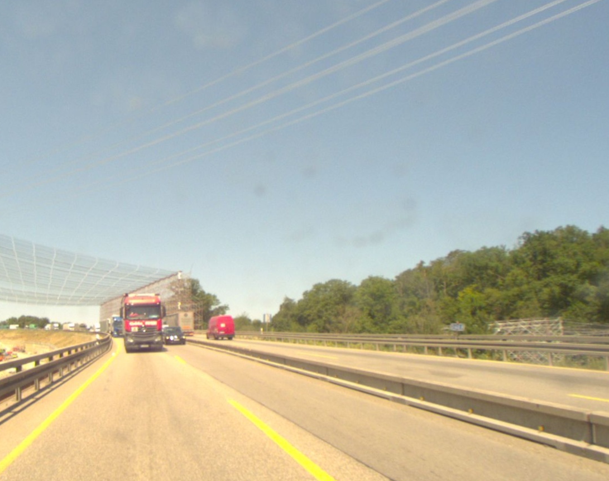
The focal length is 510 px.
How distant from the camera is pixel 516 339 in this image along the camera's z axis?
20282mm

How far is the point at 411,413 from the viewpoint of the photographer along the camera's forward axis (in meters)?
9.69

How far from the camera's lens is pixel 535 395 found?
1233 cm

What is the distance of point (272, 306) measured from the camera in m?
53.0

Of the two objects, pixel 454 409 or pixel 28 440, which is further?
pixel 454 409

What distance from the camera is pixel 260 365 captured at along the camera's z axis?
2015cm

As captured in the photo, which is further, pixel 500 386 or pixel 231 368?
pixel 231 368

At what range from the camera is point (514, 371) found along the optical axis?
17.2 m

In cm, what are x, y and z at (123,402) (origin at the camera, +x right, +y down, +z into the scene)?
(-397, 353, 1037)

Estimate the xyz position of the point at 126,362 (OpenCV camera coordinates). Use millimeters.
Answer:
(-8381, 5639, 22596)

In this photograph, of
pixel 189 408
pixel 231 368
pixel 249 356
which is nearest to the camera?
pixel 189 408

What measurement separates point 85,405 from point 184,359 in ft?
47.2

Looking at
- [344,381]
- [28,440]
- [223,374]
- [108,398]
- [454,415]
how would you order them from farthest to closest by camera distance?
[223,374]
[344,381]
[108,398]
[454,415]
[28,440]

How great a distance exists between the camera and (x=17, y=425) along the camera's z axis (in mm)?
7534

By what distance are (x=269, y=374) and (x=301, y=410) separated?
23.7 ft

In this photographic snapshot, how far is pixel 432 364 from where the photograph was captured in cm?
1998

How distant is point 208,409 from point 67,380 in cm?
754

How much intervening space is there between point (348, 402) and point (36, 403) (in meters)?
6.95

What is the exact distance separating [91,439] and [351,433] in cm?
398

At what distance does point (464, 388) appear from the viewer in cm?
1344

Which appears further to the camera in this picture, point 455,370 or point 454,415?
point 455,370

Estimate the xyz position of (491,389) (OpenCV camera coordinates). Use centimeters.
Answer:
(408, 353, 1321)

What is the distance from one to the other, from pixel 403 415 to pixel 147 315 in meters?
24.2
